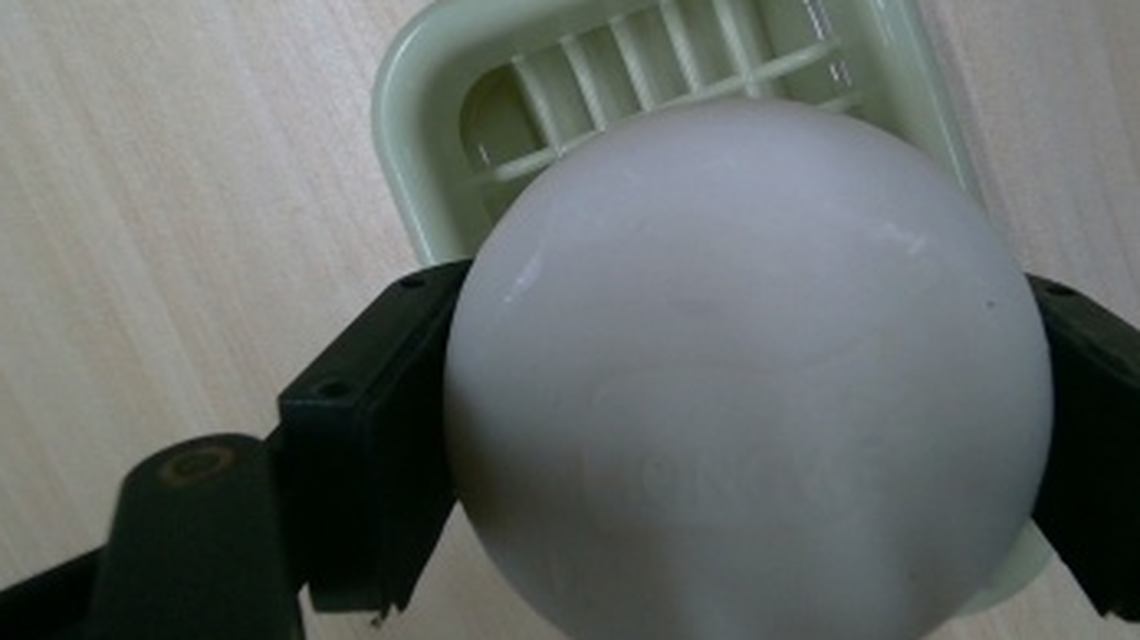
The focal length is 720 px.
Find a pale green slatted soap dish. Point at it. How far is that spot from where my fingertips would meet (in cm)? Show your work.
Where the fingertips would meet: at (709, 293), depth: about 11.2 cm
Pale green slatted soap dish: at (435, 73), depth: about 10.8 cm
Forward = object depth - fingertip depth = 10.8 - 11.2 = -0.4 cm
Right of the fingertips: about -4.2 cm
Down from the fingertips: about -3.3 cm
Distance = sqrt(forward^2 + right^2 + down^2) = sqrt((-0.4)^2 + (-4.2)^2 + (-3.3)^2) = 5.4 cm
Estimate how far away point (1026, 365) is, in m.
0.071
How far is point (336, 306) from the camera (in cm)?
14.8
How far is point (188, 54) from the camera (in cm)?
14.3
